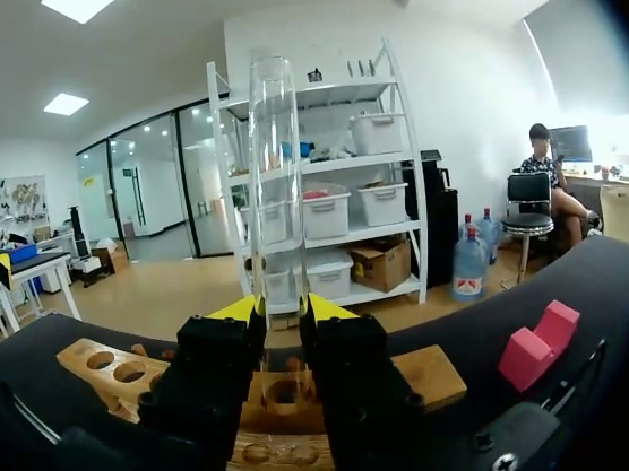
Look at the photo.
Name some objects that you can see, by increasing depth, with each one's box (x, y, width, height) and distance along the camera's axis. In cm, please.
1. white plastic storage bin: [240, 202, 47, 43], 10.2 cm
2. blue water jug: [451, 225, 37, 75], 113.5 cm
3. white plastic storage bin: [351, 115, 52, 40], 124.5 cm
4. white plastic storage bin: [303, 183, 48, 56], 127.0 cm
5. white plastic storage bin: [359, 183, 48, 44], 129.4 cm
6. white metal shelf: [229, 151, 183, 35], 129.8 cm
7. white metal shelf: [241, 220, 179, 38], 130.0 cm
8. cardboard box: [348, 237, 63, 56], 130.0 cm
9. white plastic storage bin: [293, 248, 60, 52], 135.2 cm
10. white metal shelf: [218, 77, 179, 42], 137.3 cm
11. blue water jug: [476, 208, 25, 56], 138.3 cm
12. black speaker: [402, 160, 57, 128], 138.5 cm
13. white metal shelf: [330, 276, 91, 30], 138.9 cm
14. cardboard box: [92, 243, 38, 30], 295.3 cm

